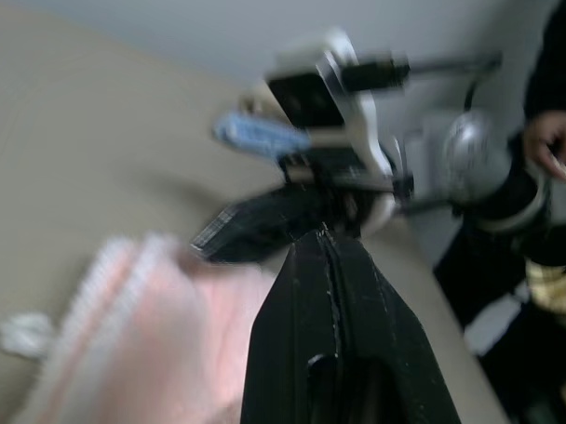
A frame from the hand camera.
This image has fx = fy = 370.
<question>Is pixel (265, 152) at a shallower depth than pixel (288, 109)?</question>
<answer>no</answer>
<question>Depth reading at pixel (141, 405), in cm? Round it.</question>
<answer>Pixel (141, 405) lies at roughly 14 cm from the camera.</answer>
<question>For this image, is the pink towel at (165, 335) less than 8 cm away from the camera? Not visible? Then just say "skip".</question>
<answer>no</answer>
